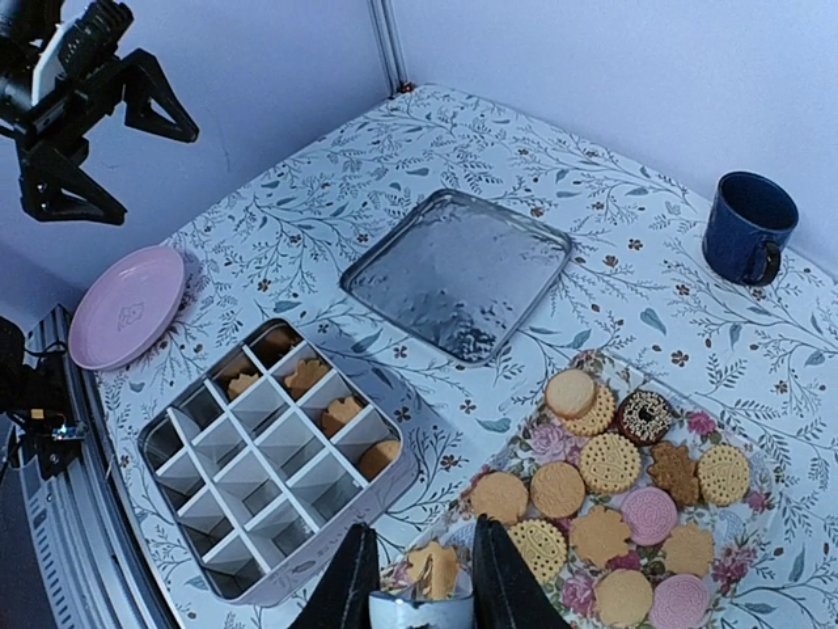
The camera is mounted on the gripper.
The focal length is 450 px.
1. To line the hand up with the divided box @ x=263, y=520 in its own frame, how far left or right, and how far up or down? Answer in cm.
left by 11.2, down by 16.5
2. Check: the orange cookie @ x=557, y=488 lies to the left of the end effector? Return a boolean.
False
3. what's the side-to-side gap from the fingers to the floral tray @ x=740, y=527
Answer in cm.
right by 23.9
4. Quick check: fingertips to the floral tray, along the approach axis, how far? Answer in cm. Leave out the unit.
9.3
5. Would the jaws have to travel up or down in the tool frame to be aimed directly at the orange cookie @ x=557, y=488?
down
